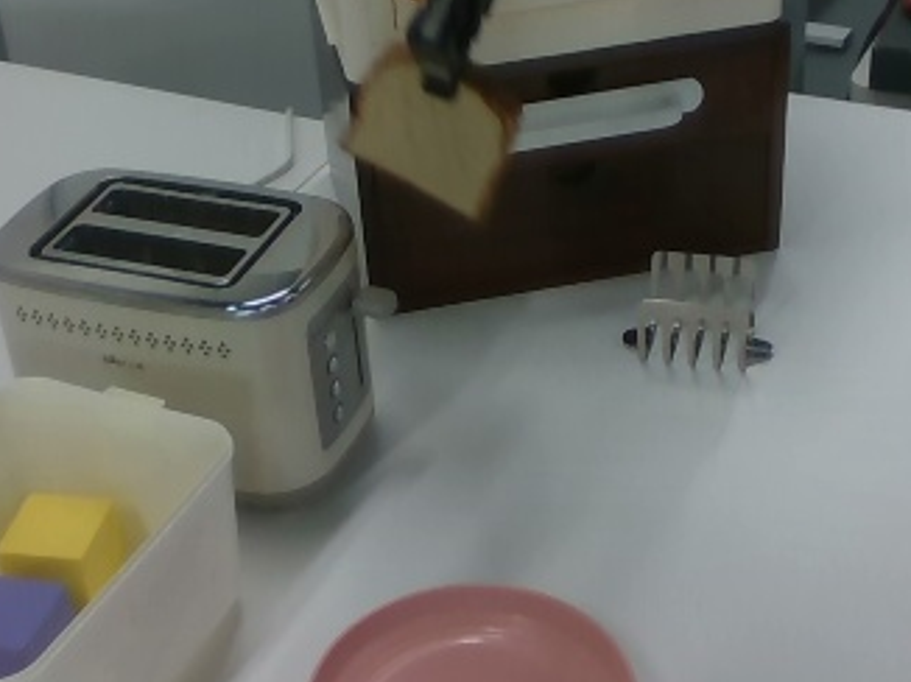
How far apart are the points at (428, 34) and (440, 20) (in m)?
0.01
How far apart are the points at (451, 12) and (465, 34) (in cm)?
2.5
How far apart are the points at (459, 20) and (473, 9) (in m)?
0.01
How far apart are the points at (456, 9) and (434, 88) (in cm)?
8.6
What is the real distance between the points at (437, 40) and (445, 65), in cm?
3.7
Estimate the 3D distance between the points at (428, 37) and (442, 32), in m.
0.009
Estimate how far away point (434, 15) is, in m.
1.01
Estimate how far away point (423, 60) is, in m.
1.06
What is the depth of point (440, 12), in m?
1.01
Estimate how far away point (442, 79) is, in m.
1.08
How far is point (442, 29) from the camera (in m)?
1.01
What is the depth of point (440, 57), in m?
1.03
